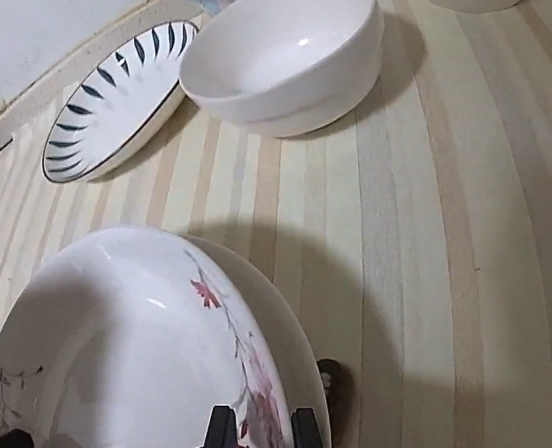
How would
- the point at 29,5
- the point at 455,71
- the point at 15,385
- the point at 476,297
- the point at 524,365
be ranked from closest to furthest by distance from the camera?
1. the point at 524,365
2. the point at 476,297
3. the point at 15,385
4. the point at 455,71
5. the point at 29,5

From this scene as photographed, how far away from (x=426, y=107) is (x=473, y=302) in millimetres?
112

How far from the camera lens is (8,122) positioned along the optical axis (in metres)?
0.494

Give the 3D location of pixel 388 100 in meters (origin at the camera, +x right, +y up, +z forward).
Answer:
(0.064, 0.073, 0.223)

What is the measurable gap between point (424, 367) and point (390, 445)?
34mm

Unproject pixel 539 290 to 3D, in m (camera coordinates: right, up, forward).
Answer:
(0.109, -0.021, 0.142)

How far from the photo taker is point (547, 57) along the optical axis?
0.191 m

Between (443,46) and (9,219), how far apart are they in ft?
1.453

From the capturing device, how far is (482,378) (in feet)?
0.447

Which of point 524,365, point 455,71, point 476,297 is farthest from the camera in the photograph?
point 455,71

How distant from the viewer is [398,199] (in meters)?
0.190

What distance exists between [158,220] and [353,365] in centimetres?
15.8

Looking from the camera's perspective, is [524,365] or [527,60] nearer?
[524,365]

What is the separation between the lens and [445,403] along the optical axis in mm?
138

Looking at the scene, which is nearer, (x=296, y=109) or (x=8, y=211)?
(x=296, y=109)

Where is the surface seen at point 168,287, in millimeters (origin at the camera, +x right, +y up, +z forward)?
(-45, -26, 166)

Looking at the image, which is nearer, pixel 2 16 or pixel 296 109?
pixel 296 109

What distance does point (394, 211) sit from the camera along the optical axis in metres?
0.188

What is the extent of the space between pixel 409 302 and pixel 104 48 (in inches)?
16.77

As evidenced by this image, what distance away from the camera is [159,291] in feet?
0.554

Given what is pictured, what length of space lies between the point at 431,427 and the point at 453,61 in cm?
20.1

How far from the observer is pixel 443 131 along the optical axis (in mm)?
198

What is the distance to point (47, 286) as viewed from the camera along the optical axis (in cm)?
18.9
